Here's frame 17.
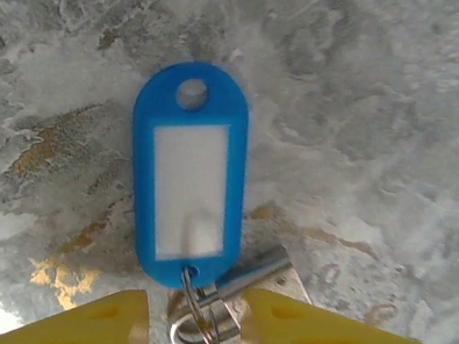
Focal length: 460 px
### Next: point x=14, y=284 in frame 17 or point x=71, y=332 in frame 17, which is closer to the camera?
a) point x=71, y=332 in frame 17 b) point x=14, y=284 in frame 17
a

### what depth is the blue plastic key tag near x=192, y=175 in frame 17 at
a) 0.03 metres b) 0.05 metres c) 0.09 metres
c

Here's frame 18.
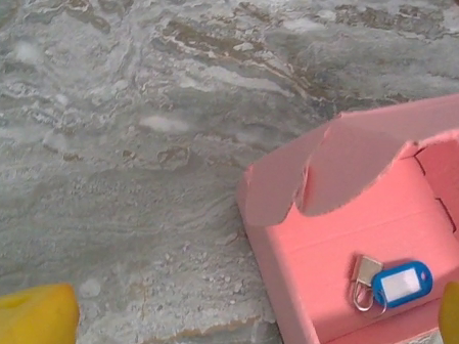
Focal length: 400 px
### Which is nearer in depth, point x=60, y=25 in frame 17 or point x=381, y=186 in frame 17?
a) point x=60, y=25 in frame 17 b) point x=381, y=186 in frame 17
a

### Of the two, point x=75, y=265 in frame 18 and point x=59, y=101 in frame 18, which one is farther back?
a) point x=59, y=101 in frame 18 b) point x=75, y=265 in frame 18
a

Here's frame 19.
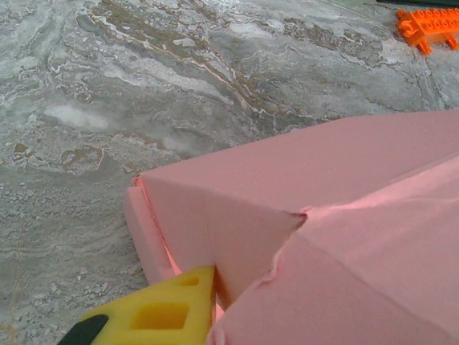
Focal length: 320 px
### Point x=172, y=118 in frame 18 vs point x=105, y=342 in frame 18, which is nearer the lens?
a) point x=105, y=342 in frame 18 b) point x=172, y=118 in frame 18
a

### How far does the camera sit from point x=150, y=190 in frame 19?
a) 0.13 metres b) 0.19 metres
a

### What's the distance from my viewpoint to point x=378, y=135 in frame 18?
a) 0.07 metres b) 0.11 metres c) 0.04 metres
b

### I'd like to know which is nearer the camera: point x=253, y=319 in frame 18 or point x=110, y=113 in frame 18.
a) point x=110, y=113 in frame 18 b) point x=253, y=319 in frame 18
b

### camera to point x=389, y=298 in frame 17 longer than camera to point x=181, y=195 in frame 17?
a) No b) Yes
b

